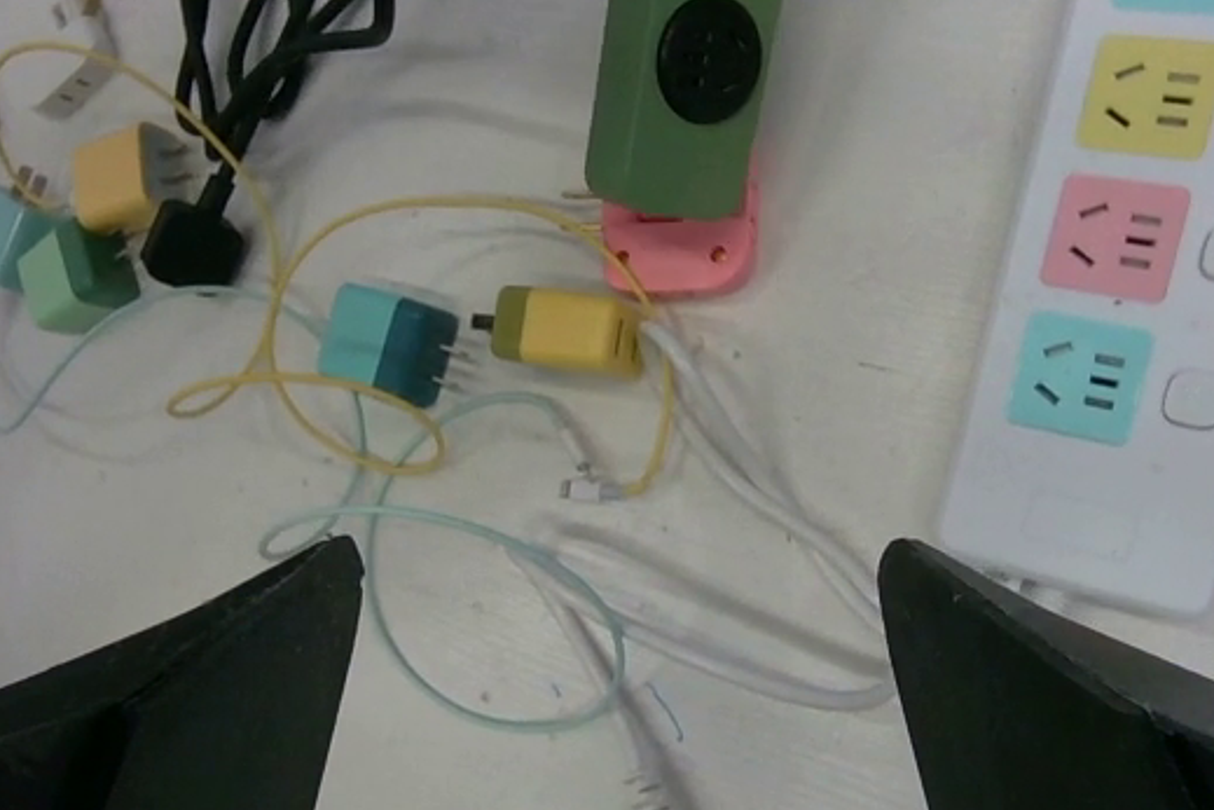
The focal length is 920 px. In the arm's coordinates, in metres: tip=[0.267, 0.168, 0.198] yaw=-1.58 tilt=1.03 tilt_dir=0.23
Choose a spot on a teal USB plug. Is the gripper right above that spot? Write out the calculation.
Teal USB plug: pixel (387, 342)
Spot straight below the gripper: (820, 559)
Offset right in the picture: about -0.160 m
Offset up in the picture: about 0.082 m
Picture right, in the arm's axes = (cos(yaw), sin(yaw)) = (cos(-1.58), sin(-1.58)) = (-0.009, -1.000)
Picture up, in the arm's axes = (-sin(yaw), cos(yaw)) = (1.000, -0.009)
Move = offset right * picture right + offset up * picture up = -0.160 * (-0.009, -1.000) + 0.082 * (1.000, -0.009) = (0.083, 0.159) m
Goal = tip + move = (0.267, 0.168) + (0.083, 0.159) = (0.350, 0.327) m
Length of the move = sqrt(0.083^2 + 0.159^2) = 0.179 m
Lined up (within 0.02 m)? 0.179 >= 0.02, so no
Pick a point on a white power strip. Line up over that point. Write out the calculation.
White power strip: pixel (1208, 57)
Spot straight below the gripper: (820, 559)
Offset right in the picture: about 0.120 m
Offset up in the picture: about 0.143 m
Picture right, in the arm's axes = (cos(yaw), sin(yaw)) = (cos(-1.58), sin(-1.58)) = (-0.009, -1.000)
Picture up, in the arm's axes = (-sin(yaw), cos(yaw)) = (1.000, -0.009)
Move = offset right * picture right + offset up * picture up = 0.120 * (-0.009, -1.000) + 0.143 * (1.000, -0.009) = (0.142, -0.121) m
Goal = tip + move = (0.267, 0.168) + (0.142, -0.121) = (0.409, 0.047) m
Length of the move = sqrt(0.142^2 + (-0.121)^2) = 0.187 m
Lined up before the move (within 0.02 m)? 0.187 >= 0.02, so no
